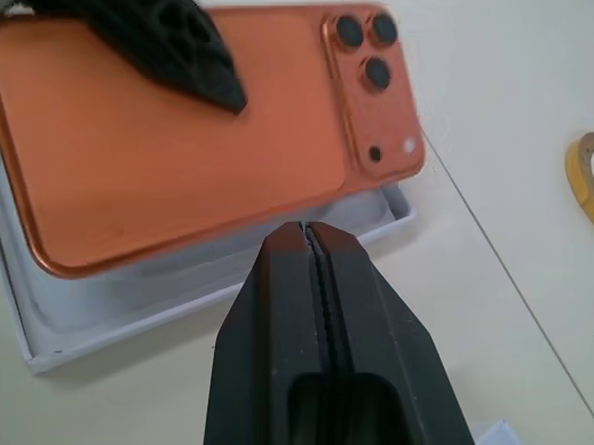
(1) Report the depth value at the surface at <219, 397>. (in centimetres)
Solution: 5.9
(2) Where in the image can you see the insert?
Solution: <191, 277>
